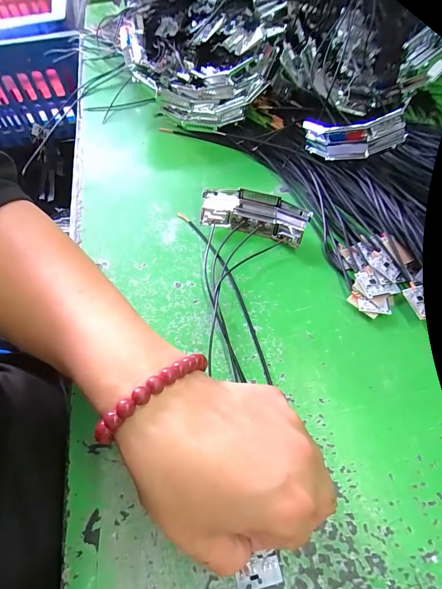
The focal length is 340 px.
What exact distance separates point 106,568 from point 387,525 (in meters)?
0.162

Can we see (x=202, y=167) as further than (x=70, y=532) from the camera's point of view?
Yes

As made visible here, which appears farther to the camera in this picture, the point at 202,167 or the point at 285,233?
the point at 202,167

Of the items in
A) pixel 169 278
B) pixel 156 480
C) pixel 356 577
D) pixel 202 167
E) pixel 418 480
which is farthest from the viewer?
pixel 202 167

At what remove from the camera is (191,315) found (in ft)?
0.898

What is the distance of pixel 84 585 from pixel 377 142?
396 millimetres

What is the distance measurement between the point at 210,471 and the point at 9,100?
94.4cm

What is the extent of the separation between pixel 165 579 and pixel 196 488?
9.3 centimetres

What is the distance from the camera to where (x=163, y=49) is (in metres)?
0.427

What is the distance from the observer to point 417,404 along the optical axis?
232mm

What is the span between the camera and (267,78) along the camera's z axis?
15.32 inches

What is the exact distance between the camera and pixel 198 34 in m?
0.406

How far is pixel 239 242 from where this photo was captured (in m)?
0.309

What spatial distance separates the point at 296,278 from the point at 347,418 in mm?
119

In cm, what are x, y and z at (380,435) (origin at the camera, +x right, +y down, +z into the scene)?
(10.6, 9.3, 22.2)

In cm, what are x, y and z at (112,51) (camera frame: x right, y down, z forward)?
(-15.8, -35.6, 49.0)

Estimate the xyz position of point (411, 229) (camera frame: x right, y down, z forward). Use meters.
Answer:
(0.166, -0.057, 0.292)

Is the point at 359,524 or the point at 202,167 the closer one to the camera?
the point at 359,524

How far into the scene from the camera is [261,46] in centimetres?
38.9

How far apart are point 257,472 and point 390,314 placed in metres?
0.183

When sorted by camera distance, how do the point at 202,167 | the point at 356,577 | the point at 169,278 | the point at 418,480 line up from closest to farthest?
the point at 356,577
the point at 418,480
the point at 169,278
the point at 202,167

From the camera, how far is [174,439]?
5.58 inches

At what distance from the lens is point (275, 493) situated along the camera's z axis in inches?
5.43
